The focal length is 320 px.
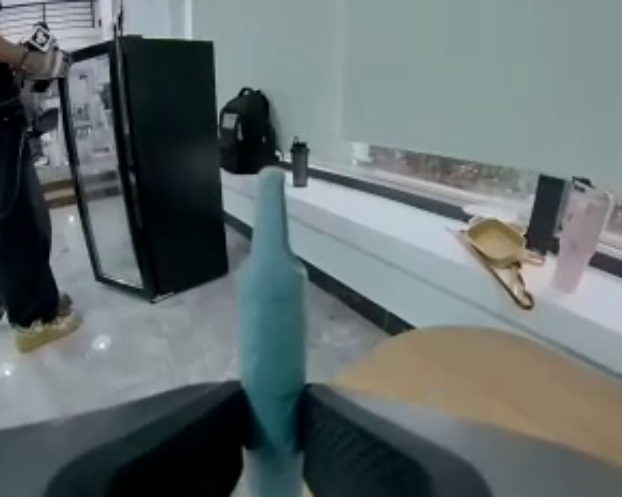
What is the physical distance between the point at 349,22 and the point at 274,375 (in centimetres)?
137.3

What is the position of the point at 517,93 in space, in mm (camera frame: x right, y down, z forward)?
(576, -414, 770)

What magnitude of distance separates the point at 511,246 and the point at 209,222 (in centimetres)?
112.4

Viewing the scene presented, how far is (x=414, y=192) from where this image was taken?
4.113 ft

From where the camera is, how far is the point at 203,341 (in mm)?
1113

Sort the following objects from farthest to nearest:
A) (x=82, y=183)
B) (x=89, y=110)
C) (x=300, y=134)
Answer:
(x=300, y=134) → (x=82, y=183) → (x=89, y=110)

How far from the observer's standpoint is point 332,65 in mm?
1271

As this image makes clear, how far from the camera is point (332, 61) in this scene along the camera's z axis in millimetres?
1263

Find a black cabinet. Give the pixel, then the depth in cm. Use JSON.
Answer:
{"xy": [160, 158], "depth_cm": 110.1}

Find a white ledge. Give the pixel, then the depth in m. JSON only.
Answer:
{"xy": [420, 246], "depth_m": 0.954}

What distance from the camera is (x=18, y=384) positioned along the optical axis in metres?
0.807

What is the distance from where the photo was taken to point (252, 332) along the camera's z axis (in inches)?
3.83

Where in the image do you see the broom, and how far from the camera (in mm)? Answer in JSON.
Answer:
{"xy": [272, 300], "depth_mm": 96}

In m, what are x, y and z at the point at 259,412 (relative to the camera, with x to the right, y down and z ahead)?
(-0.016, 0.053, 0.099)

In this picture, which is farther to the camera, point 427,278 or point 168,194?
point 168,194

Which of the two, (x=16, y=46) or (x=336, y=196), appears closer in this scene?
(x=16, y=46)

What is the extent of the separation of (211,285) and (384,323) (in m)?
0.783

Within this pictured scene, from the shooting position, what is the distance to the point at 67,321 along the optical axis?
1.057m

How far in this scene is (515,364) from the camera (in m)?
0.425

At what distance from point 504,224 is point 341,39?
94.5 cm
